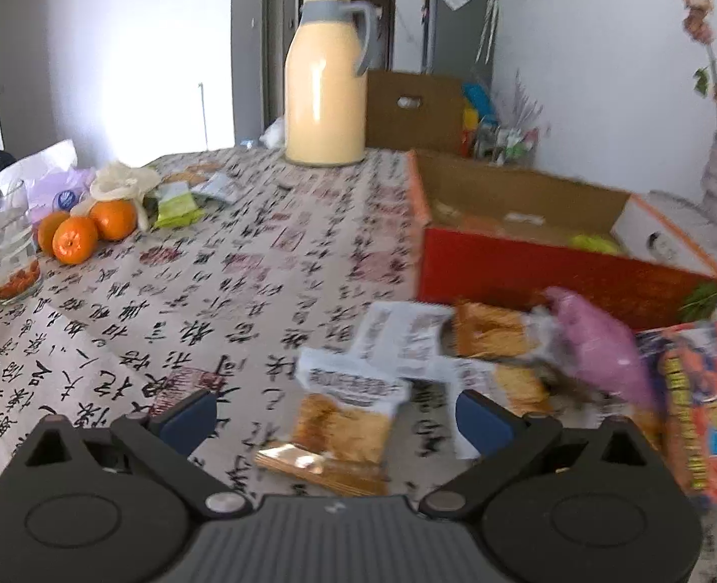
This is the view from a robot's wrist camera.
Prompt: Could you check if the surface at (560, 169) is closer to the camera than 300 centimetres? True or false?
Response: true

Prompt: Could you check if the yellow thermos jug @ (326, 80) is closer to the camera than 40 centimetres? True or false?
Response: false

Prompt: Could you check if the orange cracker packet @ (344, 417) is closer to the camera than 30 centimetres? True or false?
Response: true

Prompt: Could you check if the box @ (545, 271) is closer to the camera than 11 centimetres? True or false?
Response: false

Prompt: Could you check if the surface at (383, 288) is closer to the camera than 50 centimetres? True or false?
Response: true

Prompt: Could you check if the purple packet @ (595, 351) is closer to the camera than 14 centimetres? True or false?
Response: false

